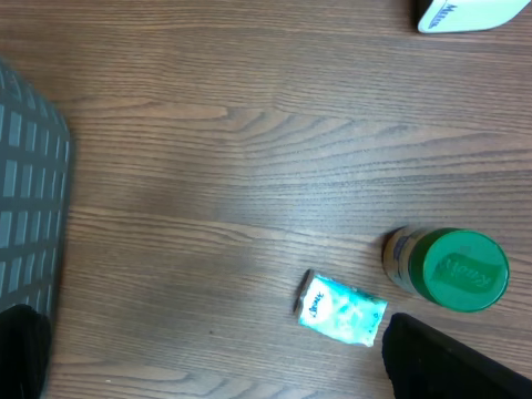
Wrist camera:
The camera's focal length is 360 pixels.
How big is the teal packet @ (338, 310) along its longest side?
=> I make the teal packet @ (338, 310) about 7.5 cm.
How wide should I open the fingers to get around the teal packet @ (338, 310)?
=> The teal packet @ (338, 310): about 5.1 cm.
